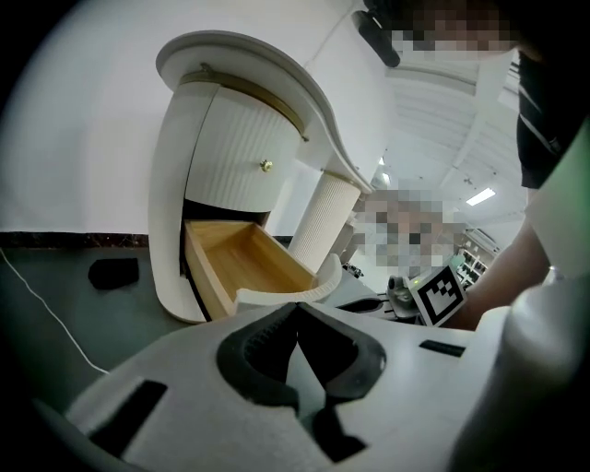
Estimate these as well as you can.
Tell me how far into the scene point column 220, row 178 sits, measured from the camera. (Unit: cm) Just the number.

23.7

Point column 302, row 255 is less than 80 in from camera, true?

Yes.

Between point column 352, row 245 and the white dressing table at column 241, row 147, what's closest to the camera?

white dressing table at column 241, row 147

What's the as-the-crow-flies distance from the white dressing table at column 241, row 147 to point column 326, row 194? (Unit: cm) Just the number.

67.6

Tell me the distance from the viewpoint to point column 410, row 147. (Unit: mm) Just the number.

2412

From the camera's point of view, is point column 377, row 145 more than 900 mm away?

Yes.

